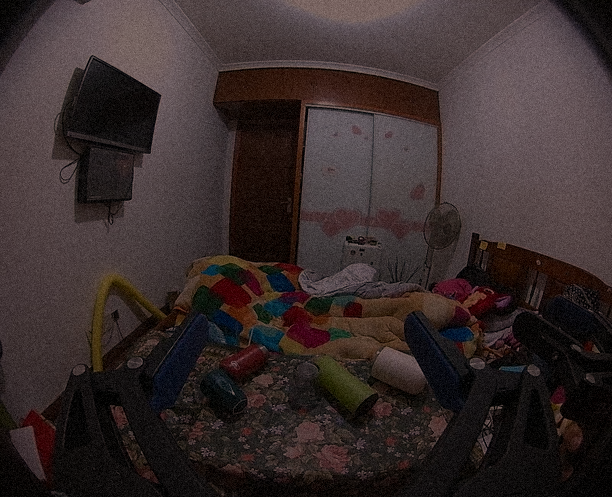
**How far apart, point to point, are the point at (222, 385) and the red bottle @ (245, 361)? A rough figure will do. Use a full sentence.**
The real-world distance between the point at (222, 385) and the red bottle @ (245, 361) is approximately 10 cm.

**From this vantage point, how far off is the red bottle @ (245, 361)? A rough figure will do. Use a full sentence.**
The range from the camera to the red bottle @ (245, 361) is 48 cm.

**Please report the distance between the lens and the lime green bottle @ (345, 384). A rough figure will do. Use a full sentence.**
The estimated depth of the lime green bottle @ (345, 384) from the camera is 42 cm.

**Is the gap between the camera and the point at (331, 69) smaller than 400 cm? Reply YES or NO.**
YES

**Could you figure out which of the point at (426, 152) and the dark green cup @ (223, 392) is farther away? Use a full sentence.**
Of the point at (426, 152) and the dark green cup @ (223, 392), the one farther from the camera is the point at (426, 152).

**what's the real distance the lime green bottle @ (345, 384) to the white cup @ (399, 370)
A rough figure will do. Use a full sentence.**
The distance separating the lime green bottle @ (345, 384) and the white cup @ (399, 370) is roughly 13 cm.

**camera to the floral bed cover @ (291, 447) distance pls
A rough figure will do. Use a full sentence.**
The depth of the floral bed cover @ (291, 447) is 31 cm.

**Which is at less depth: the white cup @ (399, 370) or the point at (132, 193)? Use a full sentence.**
Comparing the white cup @ (399, 370) and the point at (132, 193), the smaller distance from the camera belongs to the white cup @ (399, 370).

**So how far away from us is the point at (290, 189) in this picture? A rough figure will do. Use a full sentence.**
The range from the camera to the point at (290, 189) is 286 cm.

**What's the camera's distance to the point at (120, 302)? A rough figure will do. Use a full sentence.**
The point at (120, 302) has a depth from the camera of 112 cm.

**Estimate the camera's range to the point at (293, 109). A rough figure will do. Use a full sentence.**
Looking through the camera, the point at (293, 109) is about 233 cm away.

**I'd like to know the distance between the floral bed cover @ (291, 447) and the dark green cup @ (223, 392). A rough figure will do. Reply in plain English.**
Straight-line distance, the floral bed cover @ (291, 447) to the dark green cup @ (223, 392): 17 cm.

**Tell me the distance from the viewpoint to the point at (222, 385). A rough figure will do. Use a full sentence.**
The point at (222, 385) sits 38 cm from the camera.

